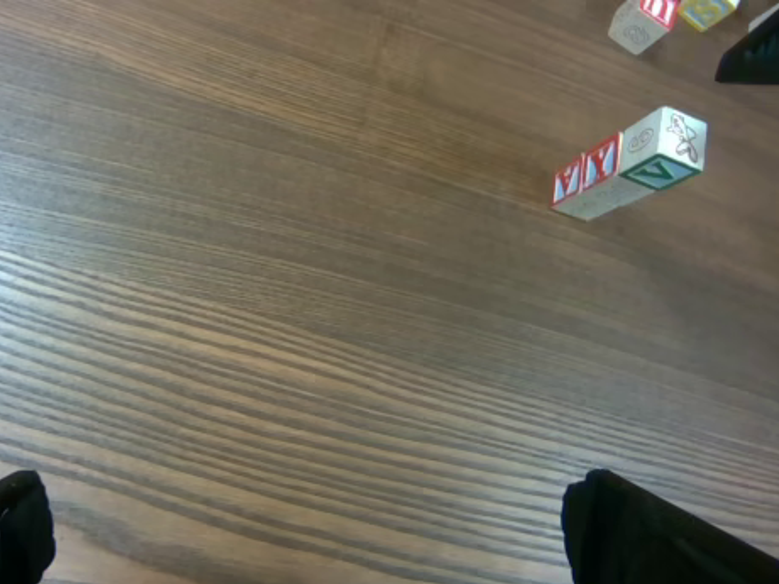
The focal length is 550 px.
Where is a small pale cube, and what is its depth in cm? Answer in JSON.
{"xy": [666, 136], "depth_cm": 29.1}
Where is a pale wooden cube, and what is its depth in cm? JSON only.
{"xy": [644, 33], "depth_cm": 40.5}
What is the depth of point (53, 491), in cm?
26.8
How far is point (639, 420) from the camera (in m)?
0.358
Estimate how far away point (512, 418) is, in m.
0.336
